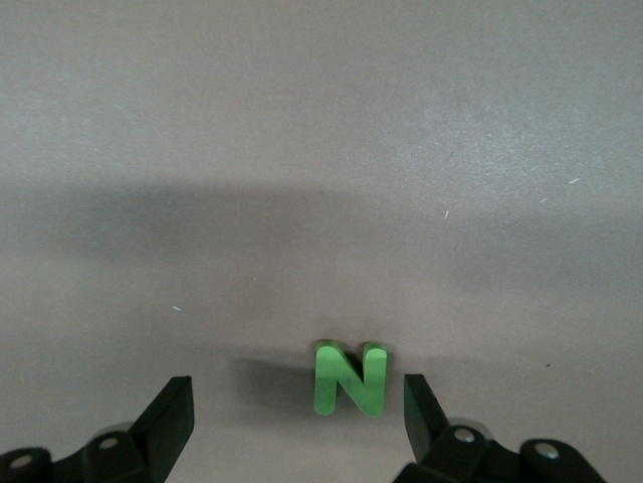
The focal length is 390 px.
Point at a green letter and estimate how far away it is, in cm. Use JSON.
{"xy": [334, 369], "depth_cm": 16.3}
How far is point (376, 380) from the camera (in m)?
0.16
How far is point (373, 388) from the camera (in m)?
0.16
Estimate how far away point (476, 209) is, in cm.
16.0
